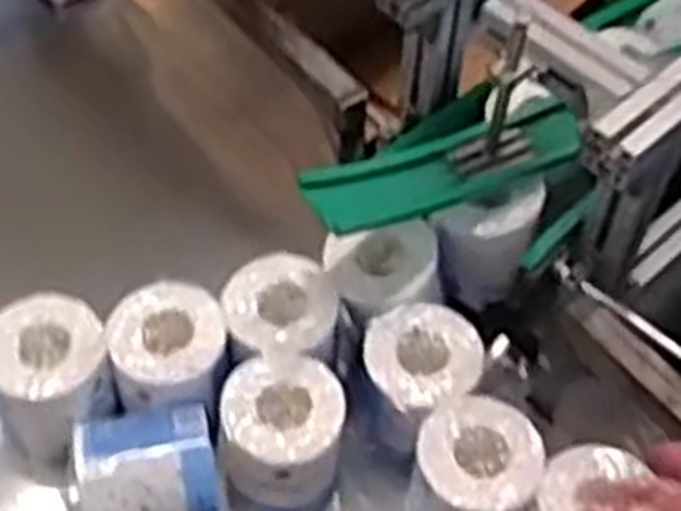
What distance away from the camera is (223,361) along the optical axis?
0.990 m

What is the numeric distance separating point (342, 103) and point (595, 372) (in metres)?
0.350

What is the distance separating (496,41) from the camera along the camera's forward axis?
0.963m

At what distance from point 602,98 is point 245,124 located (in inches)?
16.89

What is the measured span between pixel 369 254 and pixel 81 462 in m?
0.301

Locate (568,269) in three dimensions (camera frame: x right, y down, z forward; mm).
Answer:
(199, 12, 1035)

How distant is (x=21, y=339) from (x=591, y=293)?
482 mm

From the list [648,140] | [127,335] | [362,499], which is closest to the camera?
[648,140]

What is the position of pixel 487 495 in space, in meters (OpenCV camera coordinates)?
(0.113, 0.184, 0.904)

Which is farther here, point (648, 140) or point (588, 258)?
point (588, 258)

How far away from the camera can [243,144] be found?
1.239 meters

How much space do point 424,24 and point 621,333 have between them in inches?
12.48

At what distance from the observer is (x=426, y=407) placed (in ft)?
3.106

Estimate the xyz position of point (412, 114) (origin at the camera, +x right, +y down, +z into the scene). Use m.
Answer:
(0.068, -0.134, 1.125)

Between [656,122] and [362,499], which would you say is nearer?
[656,122]

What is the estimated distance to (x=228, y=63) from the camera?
3.915 feet

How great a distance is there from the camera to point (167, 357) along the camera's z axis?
3.110 feet

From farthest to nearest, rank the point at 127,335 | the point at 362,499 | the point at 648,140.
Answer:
the point at 362,499
the point at 127,335
the point at 648,140

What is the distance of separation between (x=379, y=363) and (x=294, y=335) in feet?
0.247

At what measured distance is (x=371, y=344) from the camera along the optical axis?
0.972 meters

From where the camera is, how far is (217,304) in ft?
3.234

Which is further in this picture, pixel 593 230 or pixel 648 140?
pixel 593 230

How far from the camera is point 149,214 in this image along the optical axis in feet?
7.326
